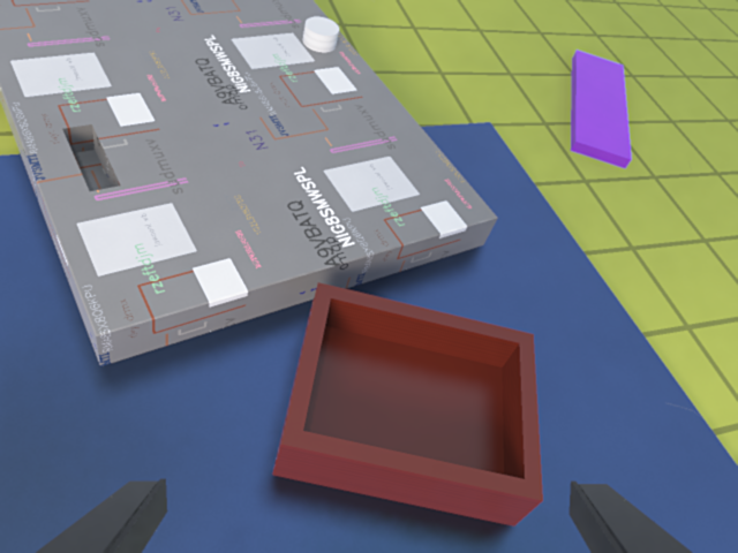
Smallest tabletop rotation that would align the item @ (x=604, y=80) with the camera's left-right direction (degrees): 77
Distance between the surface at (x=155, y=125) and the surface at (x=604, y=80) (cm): 28
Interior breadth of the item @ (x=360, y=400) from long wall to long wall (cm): 5
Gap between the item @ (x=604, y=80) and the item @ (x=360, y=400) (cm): 16
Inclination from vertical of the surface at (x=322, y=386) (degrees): 90
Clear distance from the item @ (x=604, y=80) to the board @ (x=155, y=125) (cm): 10
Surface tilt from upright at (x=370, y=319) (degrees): 0
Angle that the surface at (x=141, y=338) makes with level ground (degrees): 90
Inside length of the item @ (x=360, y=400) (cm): 7
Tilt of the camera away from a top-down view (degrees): 42
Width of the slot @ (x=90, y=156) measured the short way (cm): 1
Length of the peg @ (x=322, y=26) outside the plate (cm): 1
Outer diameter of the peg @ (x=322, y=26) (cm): 2
